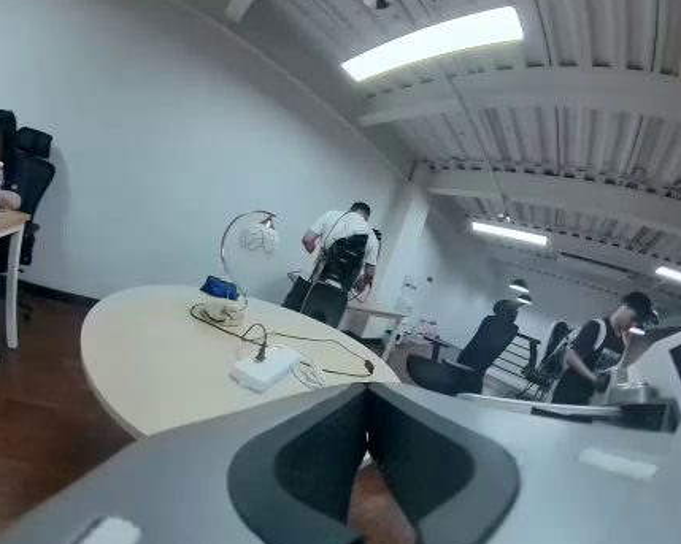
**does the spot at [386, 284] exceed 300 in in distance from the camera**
no

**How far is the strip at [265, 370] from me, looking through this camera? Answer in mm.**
around 515 mm

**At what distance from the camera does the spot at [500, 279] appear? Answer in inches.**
around 168.3 in

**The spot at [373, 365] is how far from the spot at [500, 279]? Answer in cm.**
around 470.0 cm

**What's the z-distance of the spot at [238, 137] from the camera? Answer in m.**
around 1.778 m

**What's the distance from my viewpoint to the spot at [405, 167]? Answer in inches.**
around 120.8 in

